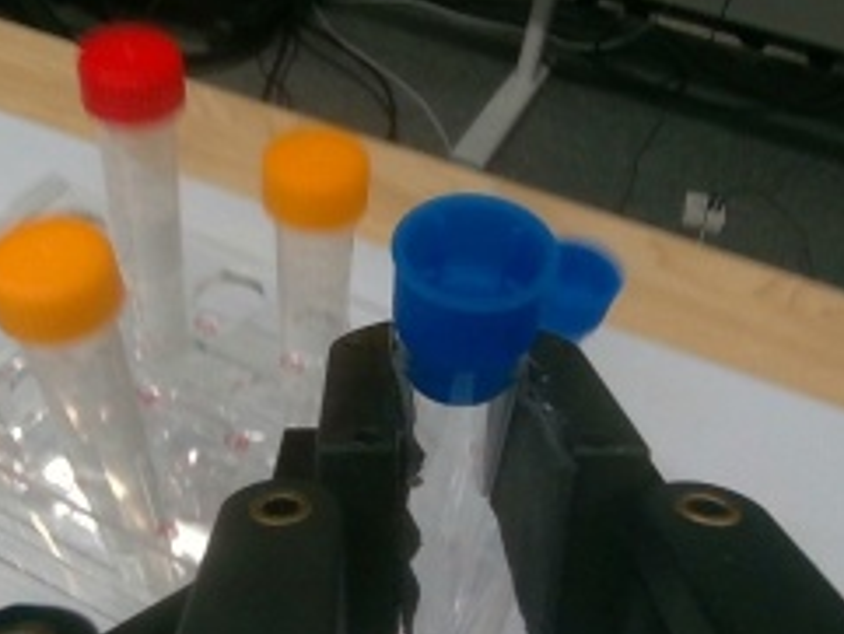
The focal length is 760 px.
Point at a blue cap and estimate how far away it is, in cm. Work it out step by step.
Pixel: (474, 246)
Endpoints: (474, 197), (474, 404)
Apparent size = 404 - 197 = 207 px
True size ≈ 2.1 cm
Depth = focal length × true size / apparent size = 760 × 2.1 / 207 = 7.7 cm
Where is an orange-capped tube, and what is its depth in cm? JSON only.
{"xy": [316, 162], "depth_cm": 14.5}
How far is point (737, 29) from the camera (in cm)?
181.4
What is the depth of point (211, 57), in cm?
159.4
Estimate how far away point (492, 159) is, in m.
1.45
